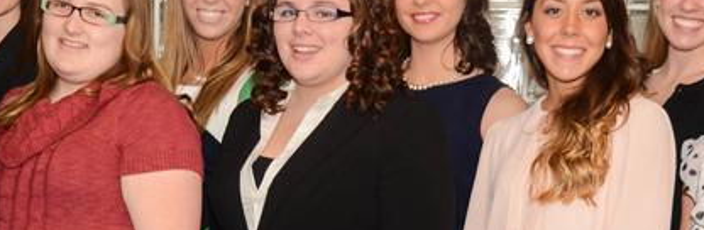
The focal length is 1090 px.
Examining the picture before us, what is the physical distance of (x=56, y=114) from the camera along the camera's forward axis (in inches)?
78.5

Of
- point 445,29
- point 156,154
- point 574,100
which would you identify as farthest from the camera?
point 445,29

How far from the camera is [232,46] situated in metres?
2.84

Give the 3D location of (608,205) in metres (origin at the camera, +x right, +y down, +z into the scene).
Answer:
(0.50, 0.18, 2.19)

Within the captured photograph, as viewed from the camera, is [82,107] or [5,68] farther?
[5,68]

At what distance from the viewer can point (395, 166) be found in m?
2.07

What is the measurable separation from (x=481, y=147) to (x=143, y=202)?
958 mm

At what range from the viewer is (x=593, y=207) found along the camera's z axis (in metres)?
2.20

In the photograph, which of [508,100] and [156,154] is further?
[508,100]

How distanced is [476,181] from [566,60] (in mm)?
329

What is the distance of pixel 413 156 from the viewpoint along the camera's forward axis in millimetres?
2072

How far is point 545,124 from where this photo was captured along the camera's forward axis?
7.61 ft

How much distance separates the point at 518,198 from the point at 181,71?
1053mm

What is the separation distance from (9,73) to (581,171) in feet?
4.49

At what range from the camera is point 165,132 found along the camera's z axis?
1.94m

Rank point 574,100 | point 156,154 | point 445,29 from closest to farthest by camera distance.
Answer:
point 156,154 → point 574,100 → point 445,29

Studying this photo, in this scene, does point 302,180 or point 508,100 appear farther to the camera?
point 508,100

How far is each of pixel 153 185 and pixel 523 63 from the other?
2108 mm

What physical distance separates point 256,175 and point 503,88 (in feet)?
2.62

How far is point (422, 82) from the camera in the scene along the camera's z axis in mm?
2789

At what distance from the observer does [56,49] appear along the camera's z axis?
78.5 inches

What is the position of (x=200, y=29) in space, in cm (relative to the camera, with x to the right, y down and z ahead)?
(-40, -22, 283)

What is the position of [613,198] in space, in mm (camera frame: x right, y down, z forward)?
(508, 163, 2193)
